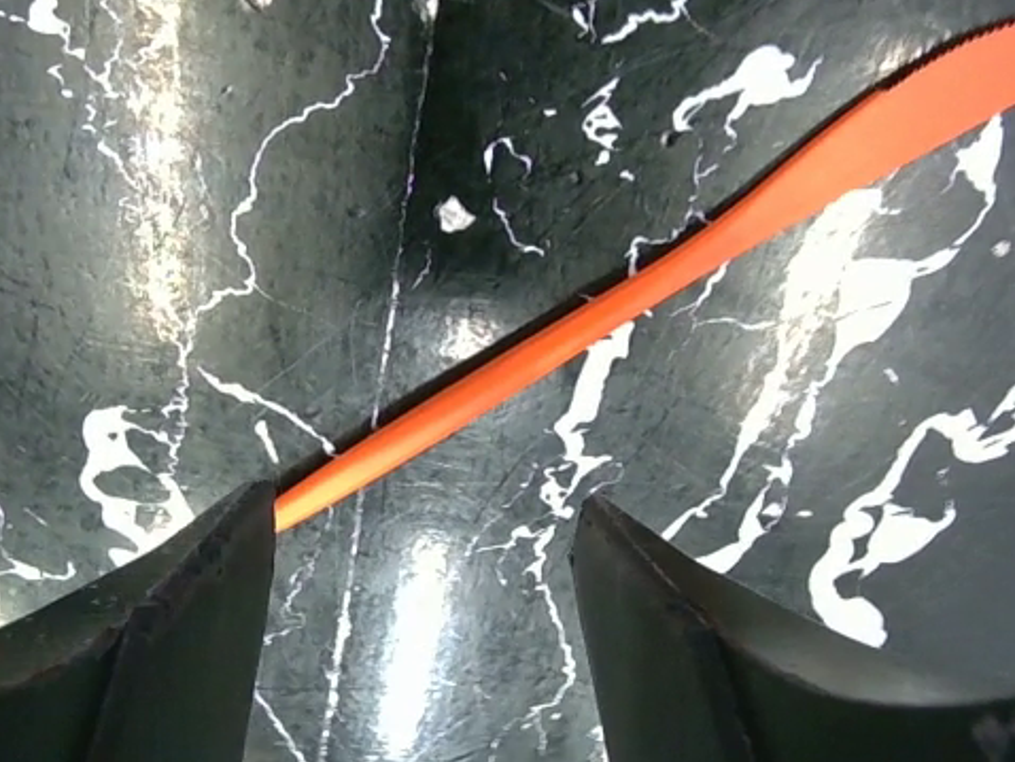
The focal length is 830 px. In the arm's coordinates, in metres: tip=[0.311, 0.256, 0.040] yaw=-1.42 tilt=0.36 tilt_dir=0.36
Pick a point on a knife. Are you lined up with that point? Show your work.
Knife: at (965, 83)
Going straight down, the gripper lands at: (425, 433)
Gap right in the picture ≈ 0.088 m
Gap up in the picture ≈ 0.069 m
Picture right, in the arm's axes = (cos(yaw), sin(yaw)) = (cos(-1.42), sin(-1.42)) = (0.150, -0.989)
Picture up, in the arm's axes = (-sin(yaw), cos(yaw)) = (0.989, 0.150)
Move = gap right × picture right + gap up × picture up = 0.088 × (0.150, -0.989) + 0.069 × (0.989, 0.150) = (0.081, -0.077) m
Target = tip + move = (0.311, 0.256) + (0.081, -0.077) = (0.392, 0.179) m
Length of the move = √(0.081² + (-0.077)²) = 0.112 m
Lined up (within 0.02 m)? 0.112 ≥ 0.02, so no
